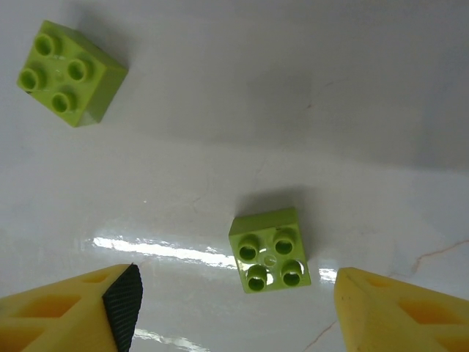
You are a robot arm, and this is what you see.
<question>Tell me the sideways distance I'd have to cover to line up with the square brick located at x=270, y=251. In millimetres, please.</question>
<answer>15 mm to the right</answer>
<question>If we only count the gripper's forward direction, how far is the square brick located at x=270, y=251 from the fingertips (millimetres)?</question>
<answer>31 mm</answer>
